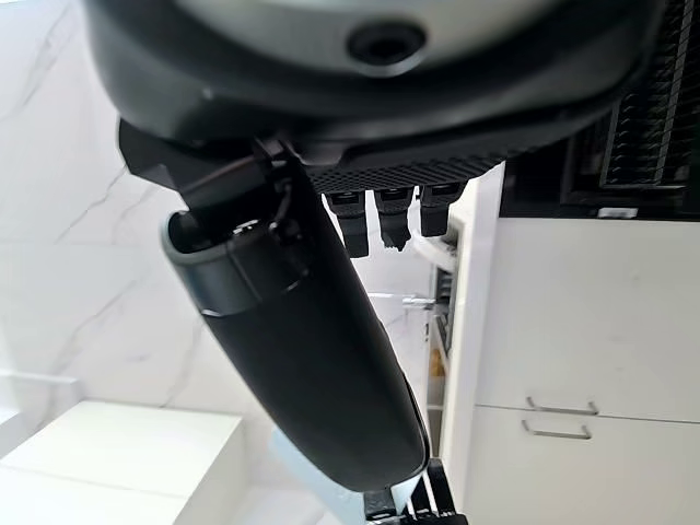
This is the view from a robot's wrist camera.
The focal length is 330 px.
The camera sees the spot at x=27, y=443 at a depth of 1120mm.
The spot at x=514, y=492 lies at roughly 703mm from the camera.
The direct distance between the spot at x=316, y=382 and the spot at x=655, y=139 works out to 679mm.
